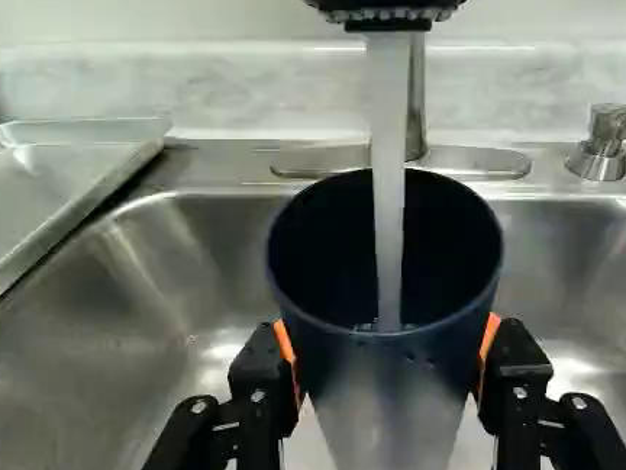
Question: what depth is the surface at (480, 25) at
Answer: The range from the camera to the surface at (480, 25) is 33.8 centimetres.

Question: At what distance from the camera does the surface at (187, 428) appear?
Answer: The z-distance from the camera to the surface at (187, 428) is 12.0 centimetres.

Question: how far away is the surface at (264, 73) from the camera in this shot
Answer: Relative to the camera, the surface at (264, 73) sits at a depth of 40.2 centimetres.

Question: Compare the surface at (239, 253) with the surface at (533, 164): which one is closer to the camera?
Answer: Of the surface at (239, 253) and the surface at (533, 164), the shallower in depth is the surface at (533, 164).

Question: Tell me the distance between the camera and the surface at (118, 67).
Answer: The distance between the lens and the surface at (118, 67) is 43.9 centimetres.

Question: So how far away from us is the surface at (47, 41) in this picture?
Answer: The camera sees the surface at (47, 41) at a depth of 47.1 centimetres.

